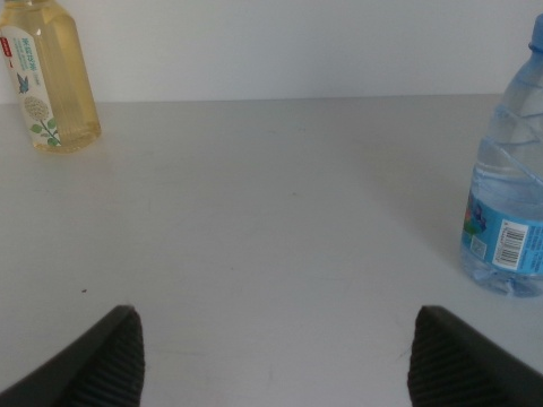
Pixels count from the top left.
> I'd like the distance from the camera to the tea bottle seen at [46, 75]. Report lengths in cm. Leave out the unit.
47.9
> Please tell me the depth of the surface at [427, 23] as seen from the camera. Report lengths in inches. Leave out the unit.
22.1
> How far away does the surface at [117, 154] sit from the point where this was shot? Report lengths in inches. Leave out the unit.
20.5
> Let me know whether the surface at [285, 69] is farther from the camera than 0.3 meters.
yes
